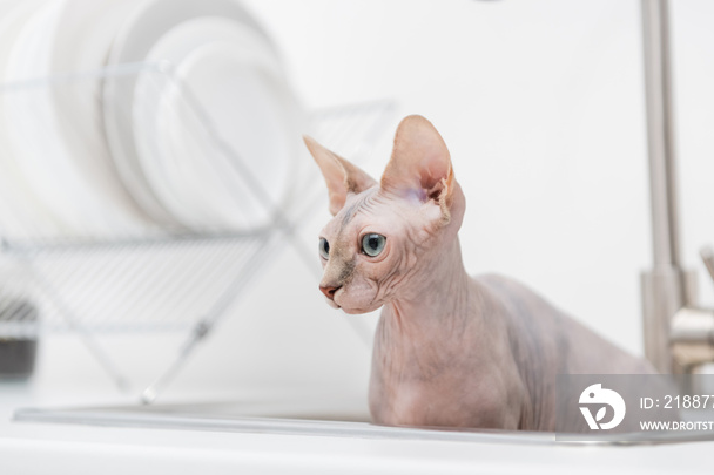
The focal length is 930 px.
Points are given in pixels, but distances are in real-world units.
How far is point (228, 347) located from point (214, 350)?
0.08 feet

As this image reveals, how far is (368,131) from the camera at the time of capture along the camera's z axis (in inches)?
50.5

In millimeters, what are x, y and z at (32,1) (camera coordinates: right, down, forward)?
(-450, -327, 1297)

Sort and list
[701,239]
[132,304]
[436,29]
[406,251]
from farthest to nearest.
[132,304]
[436,29]
[701,239]
[406,251]

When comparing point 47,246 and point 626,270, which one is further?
point 47,246

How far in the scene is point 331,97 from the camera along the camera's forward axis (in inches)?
51.0

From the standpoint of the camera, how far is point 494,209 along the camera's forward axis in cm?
106

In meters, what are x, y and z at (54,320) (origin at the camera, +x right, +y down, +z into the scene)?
(-0.48, 0.13, 1.50)

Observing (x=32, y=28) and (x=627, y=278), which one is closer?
(x=627, y=278)

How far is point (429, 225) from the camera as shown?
1.74ft

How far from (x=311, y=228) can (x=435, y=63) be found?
287 mm

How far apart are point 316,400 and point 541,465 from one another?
556mm

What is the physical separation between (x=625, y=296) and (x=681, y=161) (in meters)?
0.16

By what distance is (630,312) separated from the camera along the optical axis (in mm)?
1041

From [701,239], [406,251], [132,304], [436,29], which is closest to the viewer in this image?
[406,251]

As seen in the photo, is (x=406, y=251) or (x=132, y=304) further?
(x=132, y=304)

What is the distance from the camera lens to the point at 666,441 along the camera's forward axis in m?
0.51

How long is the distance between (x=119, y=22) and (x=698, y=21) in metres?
0.69

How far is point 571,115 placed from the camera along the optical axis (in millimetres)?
1081

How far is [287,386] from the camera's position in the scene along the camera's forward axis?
1.29m

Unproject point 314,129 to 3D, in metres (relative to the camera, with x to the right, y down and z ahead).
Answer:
(-0.06, -0.15, 1.28)

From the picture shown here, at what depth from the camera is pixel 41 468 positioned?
22.7 inches

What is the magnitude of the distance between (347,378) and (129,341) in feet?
1.39
